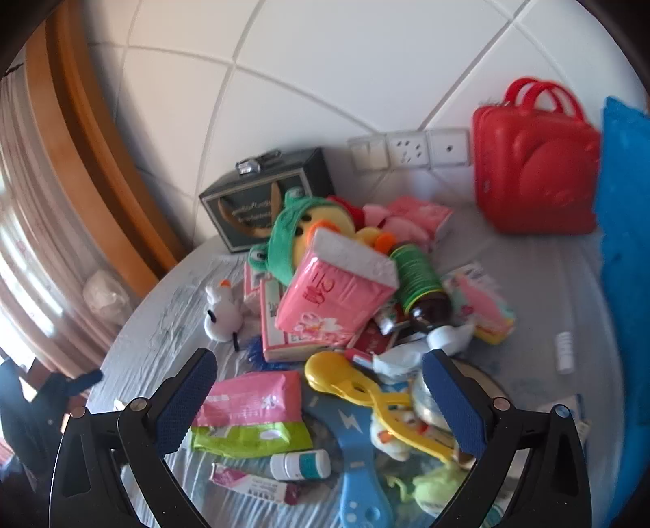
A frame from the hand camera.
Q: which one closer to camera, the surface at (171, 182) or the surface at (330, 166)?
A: surface at (330, 166)
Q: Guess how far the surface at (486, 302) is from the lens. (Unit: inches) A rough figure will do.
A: 9
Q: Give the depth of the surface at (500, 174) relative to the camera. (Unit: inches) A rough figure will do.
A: 12
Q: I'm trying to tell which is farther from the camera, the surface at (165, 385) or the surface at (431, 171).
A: surface at (431, 171)
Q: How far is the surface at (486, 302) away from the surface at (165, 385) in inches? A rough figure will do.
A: 11
